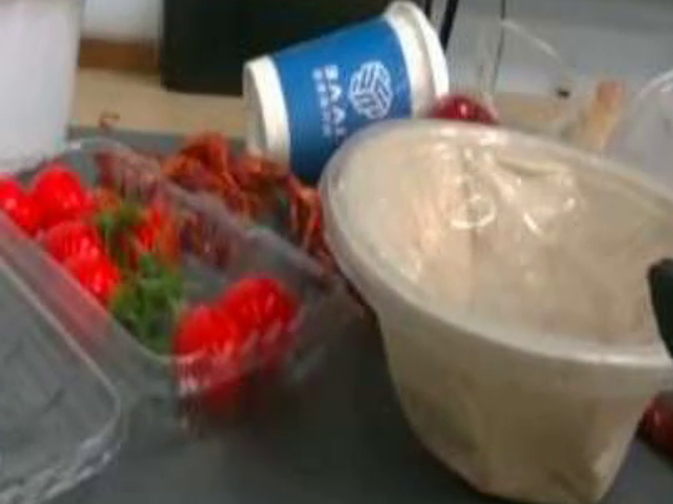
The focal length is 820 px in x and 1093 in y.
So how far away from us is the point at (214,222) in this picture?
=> 362 millimetres
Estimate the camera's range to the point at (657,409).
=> 320 millimetres
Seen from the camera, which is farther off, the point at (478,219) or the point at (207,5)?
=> the point at (207,5)
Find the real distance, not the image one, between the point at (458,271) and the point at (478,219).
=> 28 millimetres
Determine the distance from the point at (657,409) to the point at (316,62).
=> 262 millimetres
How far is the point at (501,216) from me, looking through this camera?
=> 364 millimetres
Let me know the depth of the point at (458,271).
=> 340 millimetres
